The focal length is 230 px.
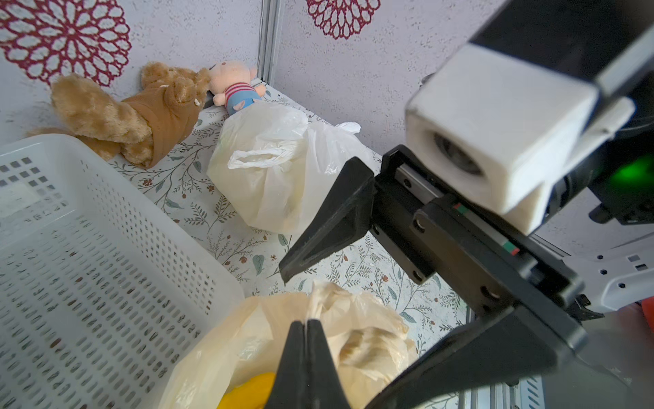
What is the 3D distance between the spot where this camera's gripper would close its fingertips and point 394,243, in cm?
8.3

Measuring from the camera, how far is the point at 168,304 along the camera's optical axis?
310 millimetres

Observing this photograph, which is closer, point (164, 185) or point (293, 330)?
point (293, 330)

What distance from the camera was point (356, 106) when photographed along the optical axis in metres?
0.678

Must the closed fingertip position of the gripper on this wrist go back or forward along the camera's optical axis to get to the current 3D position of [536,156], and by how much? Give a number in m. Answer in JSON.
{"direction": "back", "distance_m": 0.046}

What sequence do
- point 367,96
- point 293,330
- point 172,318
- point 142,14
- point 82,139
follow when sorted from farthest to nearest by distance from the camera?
point 367,96
point 142,14
point 82,139
point 172,318
point 293,330

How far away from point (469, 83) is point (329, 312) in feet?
0.400

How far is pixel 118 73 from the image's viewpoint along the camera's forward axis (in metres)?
0.413

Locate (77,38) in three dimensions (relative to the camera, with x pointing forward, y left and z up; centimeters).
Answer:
(34.7, 35.5, 23.5)

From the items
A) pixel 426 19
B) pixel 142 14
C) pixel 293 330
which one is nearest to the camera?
pixel 293 330

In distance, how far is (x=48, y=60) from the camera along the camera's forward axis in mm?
331

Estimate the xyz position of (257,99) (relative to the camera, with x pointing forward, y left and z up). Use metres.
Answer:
(0.541, 0.127, 0.229)

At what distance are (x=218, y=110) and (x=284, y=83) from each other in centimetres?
28.8

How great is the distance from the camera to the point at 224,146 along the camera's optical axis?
1.229 feet

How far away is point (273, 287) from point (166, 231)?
168mm

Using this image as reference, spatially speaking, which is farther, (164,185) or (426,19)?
(426,19)

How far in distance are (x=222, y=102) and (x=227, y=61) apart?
10.2 cm

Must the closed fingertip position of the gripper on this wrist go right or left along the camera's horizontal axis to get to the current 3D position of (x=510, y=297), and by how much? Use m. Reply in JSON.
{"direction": "right", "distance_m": 0.080}

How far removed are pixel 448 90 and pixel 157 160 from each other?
0.467m

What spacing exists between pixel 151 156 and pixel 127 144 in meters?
0.036

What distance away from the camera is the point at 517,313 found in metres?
0.086

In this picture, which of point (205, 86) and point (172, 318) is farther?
point (205, 86)

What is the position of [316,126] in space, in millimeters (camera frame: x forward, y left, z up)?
(368, -9, 114)

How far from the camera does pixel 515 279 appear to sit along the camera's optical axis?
92mm

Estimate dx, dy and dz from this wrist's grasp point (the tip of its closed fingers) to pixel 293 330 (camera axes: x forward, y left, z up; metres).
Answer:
(-0.012, 0.007, 0.007)

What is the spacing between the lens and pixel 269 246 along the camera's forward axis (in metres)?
0.394

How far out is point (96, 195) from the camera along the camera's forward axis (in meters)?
0.315
